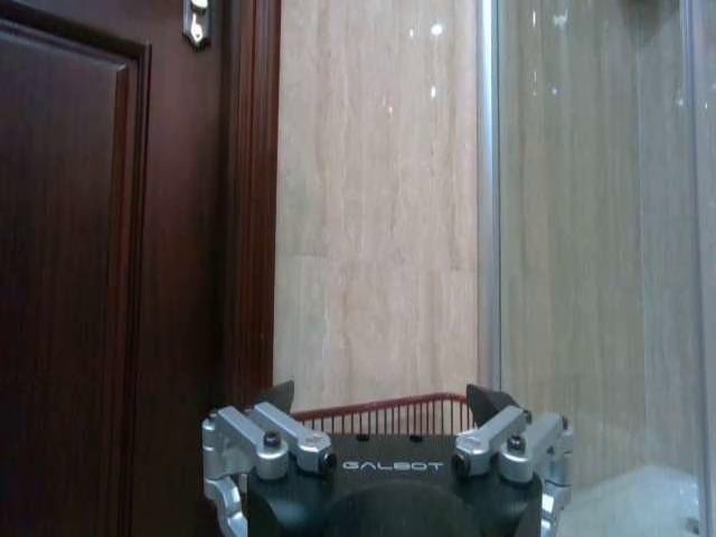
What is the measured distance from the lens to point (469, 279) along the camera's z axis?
825 millimetres

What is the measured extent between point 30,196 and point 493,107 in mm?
879

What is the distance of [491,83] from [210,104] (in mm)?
623

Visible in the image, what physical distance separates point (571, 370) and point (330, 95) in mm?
596

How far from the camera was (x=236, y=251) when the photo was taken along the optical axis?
57.1 centimetres

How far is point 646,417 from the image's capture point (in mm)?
582

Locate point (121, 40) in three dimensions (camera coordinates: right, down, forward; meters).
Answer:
(-0.398, -0.279, 0.587)

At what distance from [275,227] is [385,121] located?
289 mm

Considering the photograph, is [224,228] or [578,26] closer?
[224,228]

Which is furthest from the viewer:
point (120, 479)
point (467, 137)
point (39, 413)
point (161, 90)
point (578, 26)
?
point (467, 137)

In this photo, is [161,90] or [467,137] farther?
[467,137]

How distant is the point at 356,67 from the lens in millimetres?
700

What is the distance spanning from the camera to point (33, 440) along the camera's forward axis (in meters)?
0.518

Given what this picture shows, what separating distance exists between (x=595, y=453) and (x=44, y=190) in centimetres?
95.2

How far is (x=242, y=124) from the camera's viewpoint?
580 millimetres

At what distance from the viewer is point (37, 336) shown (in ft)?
1.717

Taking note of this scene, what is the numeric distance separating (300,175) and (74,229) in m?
0.350

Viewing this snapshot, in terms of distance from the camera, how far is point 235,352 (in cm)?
55.9

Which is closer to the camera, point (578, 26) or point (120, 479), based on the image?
point (120, 479)

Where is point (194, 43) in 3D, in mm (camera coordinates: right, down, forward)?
(-303, -300, 639)

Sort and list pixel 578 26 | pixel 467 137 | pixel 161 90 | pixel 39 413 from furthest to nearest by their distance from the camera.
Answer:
pixel 467 137, pixel 578 26, pixel 161 90, pixel 39 413

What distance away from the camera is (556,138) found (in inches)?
29.24

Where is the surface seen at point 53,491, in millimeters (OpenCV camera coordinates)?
(-458, 244, 527)
